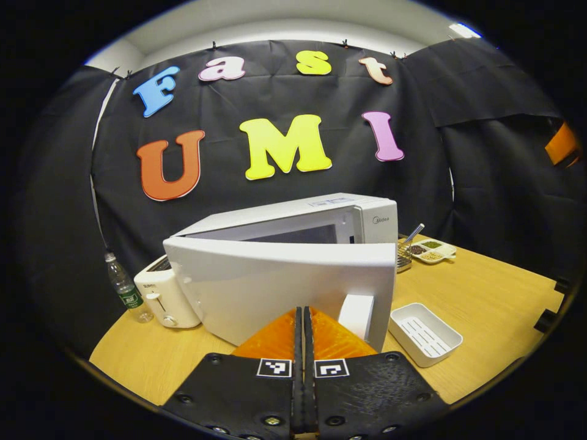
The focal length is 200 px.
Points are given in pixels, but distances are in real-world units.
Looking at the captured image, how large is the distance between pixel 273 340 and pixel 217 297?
14.5 cm

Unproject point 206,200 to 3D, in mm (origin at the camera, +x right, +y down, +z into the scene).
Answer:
(-321, -83, 670)

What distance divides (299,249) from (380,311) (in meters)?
0.087

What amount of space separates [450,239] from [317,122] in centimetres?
90.0

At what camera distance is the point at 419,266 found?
1.433 ft

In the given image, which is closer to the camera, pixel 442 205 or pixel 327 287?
pixel 327 287

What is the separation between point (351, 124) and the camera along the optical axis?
74.0 cm

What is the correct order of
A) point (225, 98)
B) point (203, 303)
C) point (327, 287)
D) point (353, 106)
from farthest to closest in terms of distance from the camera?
point (353, 106) → point (225, 98) → point (203, 303) → point (327, 287)

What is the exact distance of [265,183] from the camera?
28.24 inches

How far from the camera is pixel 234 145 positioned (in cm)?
67.6

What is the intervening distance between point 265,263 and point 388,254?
9.5 centimetres

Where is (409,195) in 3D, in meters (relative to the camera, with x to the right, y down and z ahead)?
(0.543, -0.131, 0.792)

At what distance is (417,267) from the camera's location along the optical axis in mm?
433

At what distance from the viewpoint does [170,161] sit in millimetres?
616

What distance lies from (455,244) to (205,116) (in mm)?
1332

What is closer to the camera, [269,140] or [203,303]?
[203,303]

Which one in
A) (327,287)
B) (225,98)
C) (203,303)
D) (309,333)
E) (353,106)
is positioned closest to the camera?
(309,333)

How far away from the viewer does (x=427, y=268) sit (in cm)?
41.5

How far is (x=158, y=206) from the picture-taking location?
0.616 metres

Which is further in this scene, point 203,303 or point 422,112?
point 422,112

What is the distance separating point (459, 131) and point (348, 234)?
96.7 centimetres

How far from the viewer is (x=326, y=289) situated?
137 millimetres

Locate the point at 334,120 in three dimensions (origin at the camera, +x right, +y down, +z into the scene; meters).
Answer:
(0.171, -0.493, 0.730)
